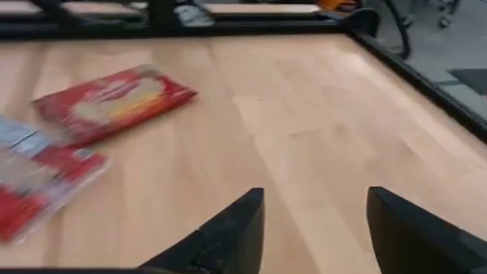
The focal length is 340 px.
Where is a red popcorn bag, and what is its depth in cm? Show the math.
Pixel: (108, 104)
Endpoints: (55, 124), (175, 83)
Size in pixels = √((175 - 55)² + (124 - 83)²) = 127 px
Physical size ≈ 14.1 cm
Distance = focal length × physical size / size in pixels = 340 × 14.1 / 127 = 37.7 cm
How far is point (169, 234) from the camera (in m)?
0.269
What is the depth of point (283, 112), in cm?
43.0
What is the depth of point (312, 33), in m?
0.668
